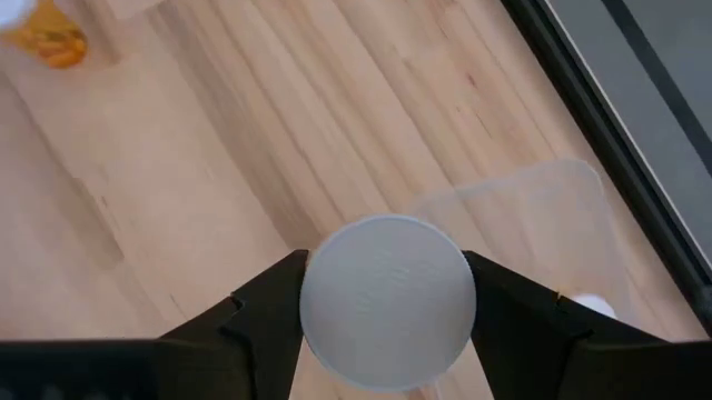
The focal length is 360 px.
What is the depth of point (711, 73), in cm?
47.2
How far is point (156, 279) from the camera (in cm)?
28.1
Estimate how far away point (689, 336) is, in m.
0.32
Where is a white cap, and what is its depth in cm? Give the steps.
Pixel: (386, 303)
Opposite edges: (300, 303), (475, 303)
Span in pixels = 475 - 300 = 175 px
True span ≈ 4.4 cm
Distance from the camera = focal length · true span / span in pixels = 360 · 4.4 / 175 = 9.1 cm
